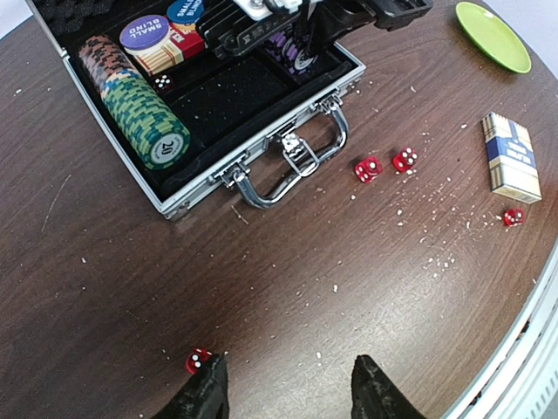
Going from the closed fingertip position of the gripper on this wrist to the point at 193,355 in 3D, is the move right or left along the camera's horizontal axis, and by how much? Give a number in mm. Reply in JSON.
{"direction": "left", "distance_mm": 65}

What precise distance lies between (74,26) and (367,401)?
0.348 meters

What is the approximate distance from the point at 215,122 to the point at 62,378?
247mm

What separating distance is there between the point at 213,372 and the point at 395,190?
0.674ft

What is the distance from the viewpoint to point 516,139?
25.0cm

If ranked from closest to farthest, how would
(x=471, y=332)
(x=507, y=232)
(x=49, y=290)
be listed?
(x=49, y=290)
(x=471, y=332)
(x=507, y=232)

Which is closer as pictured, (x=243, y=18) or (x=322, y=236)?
(x=243, y=18)

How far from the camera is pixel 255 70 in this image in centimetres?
24.5

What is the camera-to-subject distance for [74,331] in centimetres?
17.6

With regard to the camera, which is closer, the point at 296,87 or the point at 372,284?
the point at 372,284

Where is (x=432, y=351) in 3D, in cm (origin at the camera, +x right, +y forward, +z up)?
(12.0, 20.3, -10.9)

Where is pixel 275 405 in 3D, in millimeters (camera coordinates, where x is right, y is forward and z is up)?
(-7, 182, -134)

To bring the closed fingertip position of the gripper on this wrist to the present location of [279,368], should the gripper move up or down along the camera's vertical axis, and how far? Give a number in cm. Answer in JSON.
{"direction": "down", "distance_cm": 5.4}

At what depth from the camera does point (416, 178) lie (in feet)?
0.790

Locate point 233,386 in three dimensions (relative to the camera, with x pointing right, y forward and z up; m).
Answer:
(-0.037, 0.182, -0.119)

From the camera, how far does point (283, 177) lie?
226mm

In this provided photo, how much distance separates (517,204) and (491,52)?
22.5 cm

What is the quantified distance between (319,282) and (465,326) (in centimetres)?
14.0

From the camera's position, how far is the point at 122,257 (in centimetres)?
19.6

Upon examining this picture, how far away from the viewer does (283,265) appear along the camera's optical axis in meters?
0.209

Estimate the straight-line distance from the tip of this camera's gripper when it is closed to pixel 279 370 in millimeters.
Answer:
111

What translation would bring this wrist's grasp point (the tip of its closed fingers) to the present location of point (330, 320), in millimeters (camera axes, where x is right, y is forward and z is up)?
(31, 109, -21)

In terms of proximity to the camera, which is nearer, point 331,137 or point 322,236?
point 322,236

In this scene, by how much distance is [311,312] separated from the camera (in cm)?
20.2

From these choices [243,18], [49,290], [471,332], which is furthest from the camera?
[471,332]

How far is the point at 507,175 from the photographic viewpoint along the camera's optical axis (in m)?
0.234

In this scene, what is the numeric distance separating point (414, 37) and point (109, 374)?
46.9 centimetres
